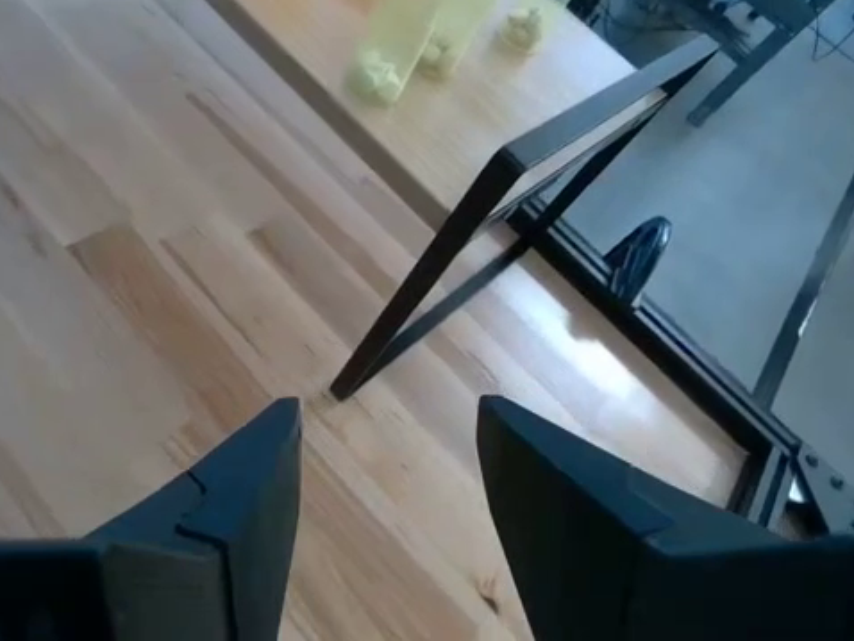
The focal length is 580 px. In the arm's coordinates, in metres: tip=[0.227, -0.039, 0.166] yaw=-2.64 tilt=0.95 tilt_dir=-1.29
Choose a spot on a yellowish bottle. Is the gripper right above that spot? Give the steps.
Yellowish bottle: pixel (381, 72)
Where the gripper would land: (247, 572)
Gap right in the picture ≈ 0.013 m
Gap up in the picture ≈ 0.154 m
Picture right, in the arm's axes = (cos(yaw), sin(yaw)) = (cos(-2.64), sin(-2.64)) = (-0.877, -0.481)
Picture up, in the arm's axes = (-sin(yaw), cos(yaw)) = (0.481, -0.877)
Move = gap right · picture right + gap up · picture up = 0.013 · (-0.877, -0.481) + 0.154 · (0.481, -0.877) = (0.063, -0.141) m
Goal = tip + move = (0.227, -0.039) + (0.063, -0.141) = (0.290, -0.180) m
Length of the move = √(0.063² + (-0.141)²) = 0.154 m
Lined up (within 0.02 m)? 0.154 ≥ 0.02, so no
